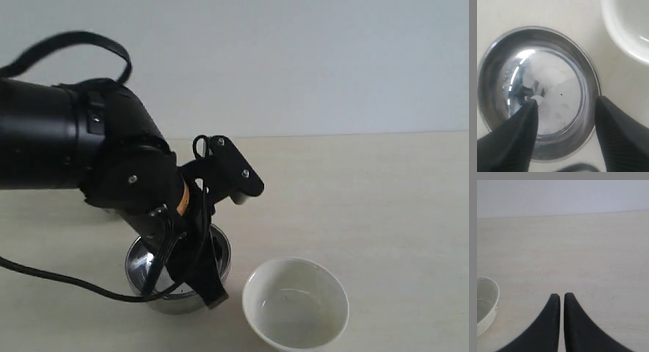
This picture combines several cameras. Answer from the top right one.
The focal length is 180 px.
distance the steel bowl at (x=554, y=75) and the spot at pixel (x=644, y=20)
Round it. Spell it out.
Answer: twelve centimetres
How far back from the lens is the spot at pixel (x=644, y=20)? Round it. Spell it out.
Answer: nineteen centimetres
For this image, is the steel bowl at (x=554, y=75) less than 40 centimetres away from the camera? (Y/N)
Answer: Y
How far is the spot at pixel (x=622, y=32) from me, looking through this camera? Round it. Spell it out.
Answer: twenty centimetres
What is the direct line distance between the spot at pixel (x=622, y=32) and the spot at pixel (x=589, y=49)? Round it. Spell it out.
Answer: four centimetres
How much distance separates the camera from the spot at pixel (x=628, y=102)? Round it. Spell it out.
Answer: twenty-one centimetres
